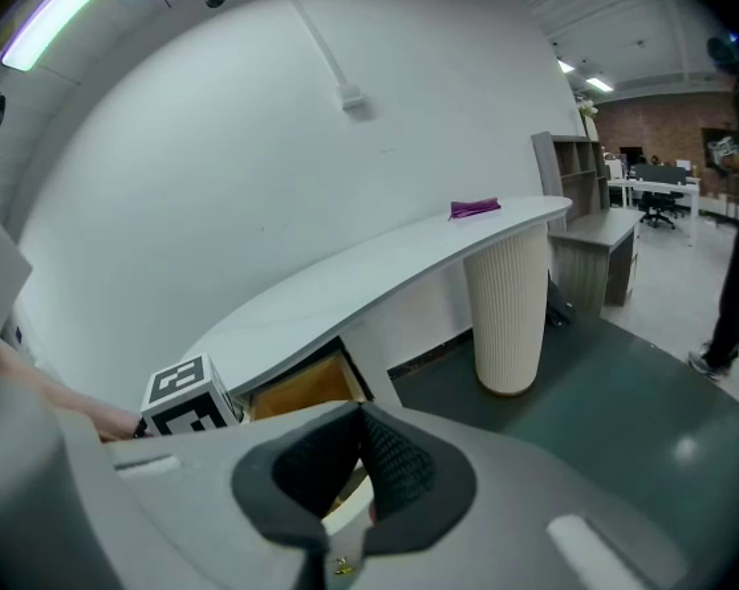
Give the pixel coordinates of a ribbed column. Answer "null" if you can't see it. column 508, row 297
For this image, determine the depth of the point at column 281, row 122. Maybe 61.4 cm.
